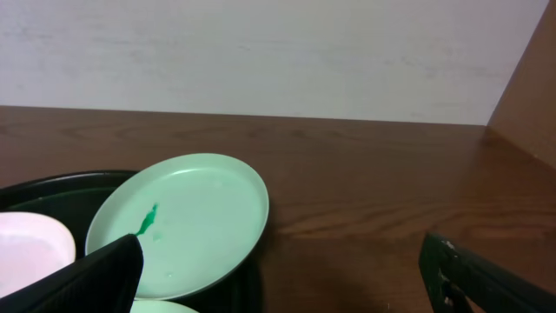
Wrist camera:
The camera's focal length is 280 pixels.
camera proximity pixel (x=276, y=183) vs pixel (x=447, y=63): Pixel (x=276, y=183).
pixel (x=301, y=133) z distance from camera: 54.6 cm.
camera-to-pixel (x=113, y=129) distance: 51.4 cm.
pixel (x=90, y=98) distance from viewpoint: 57.4 cm.
